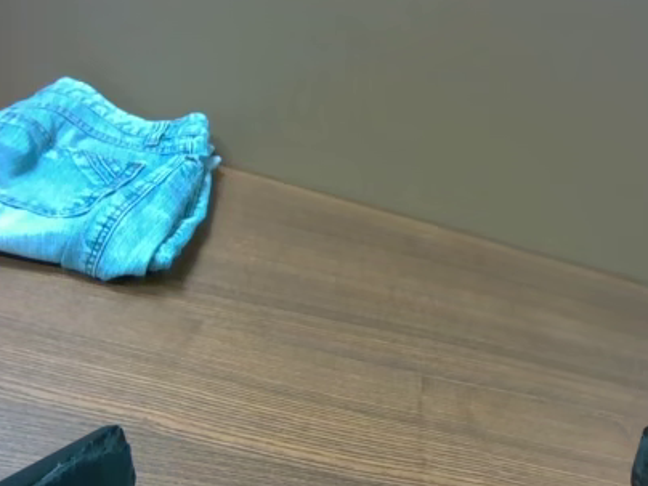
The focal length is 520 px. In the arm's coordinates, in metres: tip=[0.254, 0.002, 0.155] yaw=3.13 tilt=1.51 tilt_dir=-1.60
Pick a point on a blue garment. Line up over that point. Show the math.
Blue garment: at (56, 180)
Going straight down, the gripper lands: below the picture
Error right in the picture ≈ -0.239 m
Error up in the picture ≈ 0.338 m
Picture right, in the arm's axes = (cos(yaw), sin(yaw)) = (cos(3.13), sin(3.13)) = (-1.000, 0.012)
Picture up, in the arm's axes = (-sin(yaw), cos(yaw)) = (-0.012, -1.000)
Move = error right × picture right + error up × picture up = -0.239 × (-1.000, 0.012) + 0.338 × (-0.012, -1.000) = (0.235, -0.341) m
New position = tip + move = (0.254, 0.002) + (0.235, -0.341) = (0.489, -0.339) m
Length of the move = √(0.235² + (-0.341)²) = 0.414 m
Lined up before moving (within 0.02 m)? 0.414 ≥ 0.02, so no
